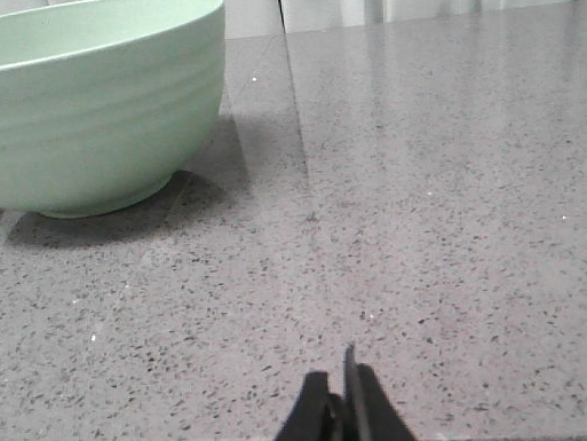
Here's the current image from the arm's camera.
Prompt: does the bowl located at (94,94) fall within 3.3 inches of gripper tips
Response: No.

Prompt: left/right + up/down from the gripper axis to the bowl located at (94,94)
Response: Left 4.3 inches; up 2.0 inches.

